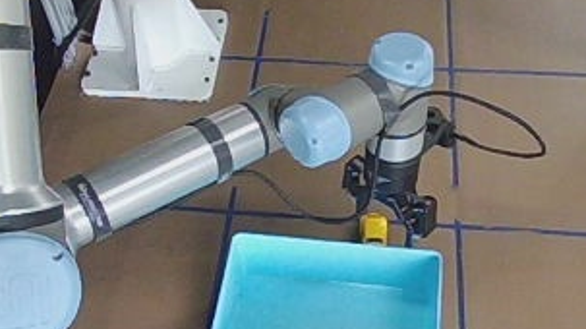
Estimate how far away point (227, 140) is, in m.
0.86
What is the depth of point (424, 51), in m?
0.81
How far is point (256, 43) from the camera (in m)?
1.51
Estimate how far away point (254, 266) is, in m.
1.17
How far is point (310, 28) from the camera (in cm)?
154.0
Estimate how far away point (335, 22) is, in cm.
155.9
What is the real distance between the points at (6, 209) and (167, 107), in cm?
83.6
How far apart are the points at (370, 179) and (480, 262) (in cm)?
33.2
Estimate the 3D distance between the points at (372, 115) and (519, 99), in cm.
71.0
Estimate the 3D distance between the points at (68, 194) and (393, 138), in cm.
38.5
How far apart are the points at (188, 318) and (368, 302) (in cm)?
28.8
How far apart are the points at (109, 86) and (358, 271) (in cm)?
65.0
